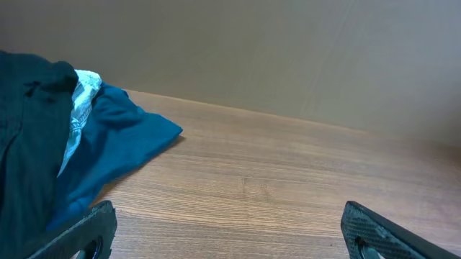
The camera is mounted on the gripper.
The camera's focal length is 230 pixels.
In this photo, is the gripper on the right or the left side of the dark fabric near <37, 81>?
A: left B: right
B
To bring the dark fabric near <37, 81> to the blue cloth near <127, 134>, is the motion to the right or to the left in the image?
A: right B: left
A
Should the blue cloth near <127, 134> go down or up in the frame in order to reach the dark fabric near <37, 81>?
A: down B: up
B
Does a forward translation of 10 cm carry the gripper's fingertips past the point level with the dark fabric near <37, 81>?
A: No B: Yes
A
